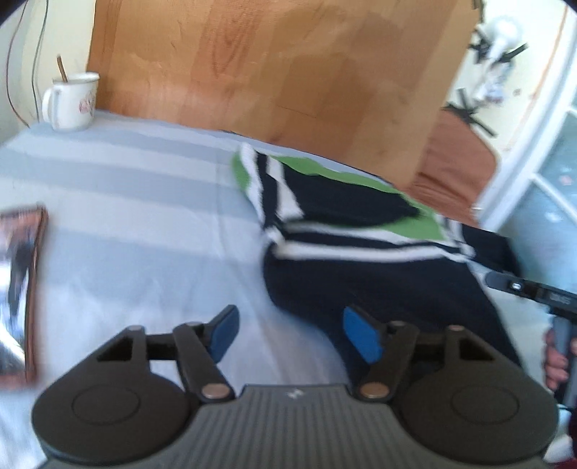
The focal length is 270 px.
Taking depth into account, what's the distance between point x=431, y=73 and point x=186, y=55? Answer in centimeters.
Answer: Looks like 48.8 centimeters.
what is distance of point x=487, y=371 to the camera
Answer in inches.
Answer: Somewhere near 2.2 inches.
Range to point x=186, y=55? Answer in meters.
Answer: About 0.355 meters from the camera.
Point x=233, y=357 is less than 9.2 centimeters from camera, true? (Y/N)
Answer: N.
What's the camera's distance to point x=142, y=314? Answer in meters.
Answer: Point x=142, y=314 sits about 0.150 meters away.
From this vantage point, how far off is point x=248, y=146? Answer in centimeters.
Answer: The depth is 30.8 centimeters.
